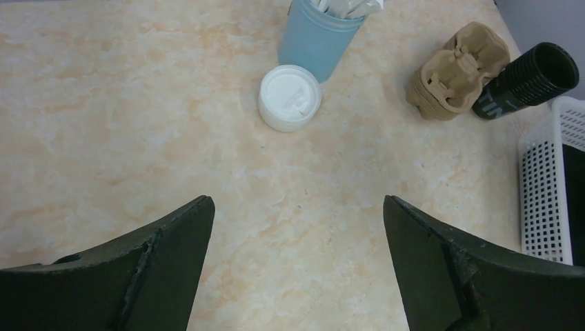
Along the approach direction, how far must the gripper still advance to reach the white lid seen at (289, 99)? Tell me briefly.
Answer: Approx. 11.4 inches.
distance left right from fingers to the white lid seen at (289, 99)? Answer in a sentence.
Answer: It's 0.5 inches left.
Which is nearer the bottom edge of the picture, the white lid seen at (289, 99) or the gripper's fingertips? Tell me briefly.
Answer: The gripper's fingertips are closer to the bottom edge than the white lid seen at (289, 99).
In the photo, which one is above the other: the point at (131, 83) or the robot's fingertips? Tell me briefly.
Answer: The point at (131, 83) appears above the robot's fingertips in the photo.
